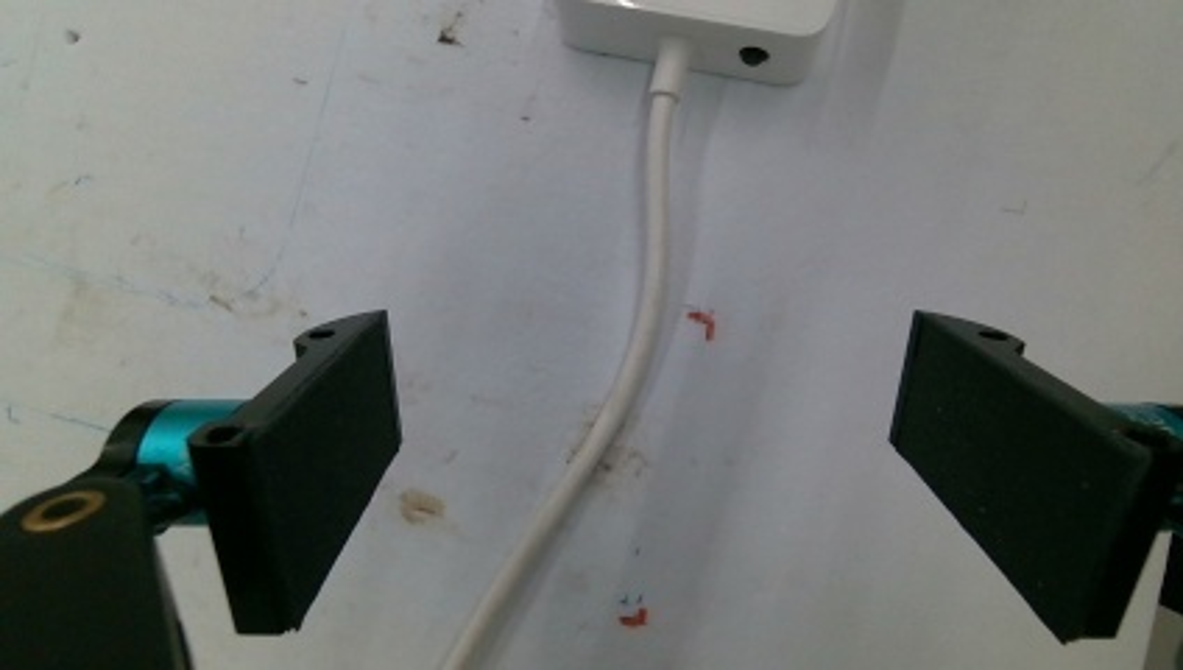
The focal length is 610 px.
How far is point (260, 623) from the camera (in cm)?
7.3
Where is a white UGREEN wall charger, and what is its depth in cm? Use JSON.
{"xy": [754, 37], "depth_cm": 17.5}
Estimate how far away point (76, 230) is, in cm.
23.0
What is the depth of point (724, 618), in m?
0.187
